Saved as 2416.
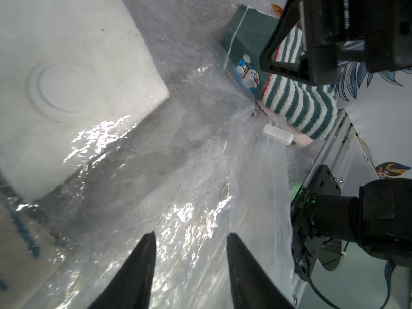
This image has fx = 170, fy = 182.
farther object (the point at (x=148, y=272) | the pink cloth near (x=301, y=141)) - the pink cloth near (x=301, y=141)
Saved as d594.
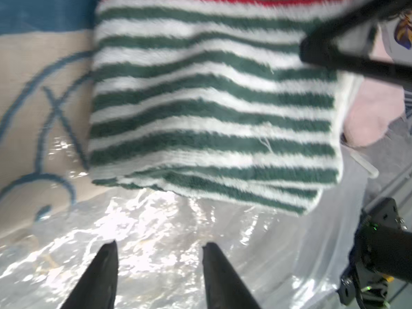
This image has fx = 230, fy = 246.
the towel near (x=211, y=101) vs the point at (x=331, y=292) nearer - the towel near (x=211, y=101)
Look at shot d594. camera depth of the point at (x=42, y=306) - 16.1 cm
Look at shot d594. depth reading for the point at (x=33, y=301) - 15.7 cm
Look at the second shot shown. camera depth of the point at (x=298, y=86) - 15.5 cm
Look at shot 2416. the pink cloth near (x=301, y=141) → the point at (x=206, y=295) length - 26.6 cm
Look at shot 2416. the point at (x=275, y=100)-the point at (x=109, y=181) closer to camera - the point at (x=109, y=181)
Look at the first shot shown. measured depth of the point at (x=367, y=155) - 50.1 cm
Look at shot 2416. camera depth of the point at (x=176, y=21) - 25.3 cm
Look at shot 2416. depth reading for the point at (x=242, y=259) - 7.7 cm
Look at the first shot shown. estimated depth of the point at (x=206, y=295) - 20.8 cm
